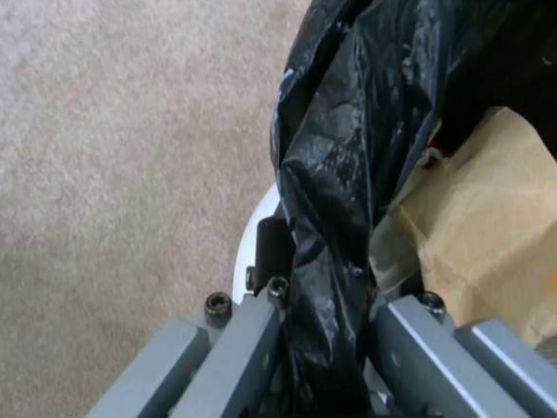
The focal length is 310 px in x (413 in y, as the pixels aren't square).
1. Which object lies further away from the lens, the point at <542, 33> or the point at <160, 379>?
The point at <542, 33>.
